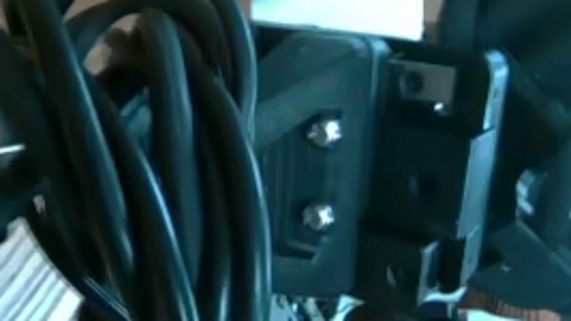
| shallower of the spot at [520, 101] and the spot at [129, 260] | The spot at [129, 260]. |
| estimated depth of the spot at [422, 227] | 177 millimeters. |
| the spot at [512, 22] behind the spot at [144, 294] (depth) | 109 millimeters. |
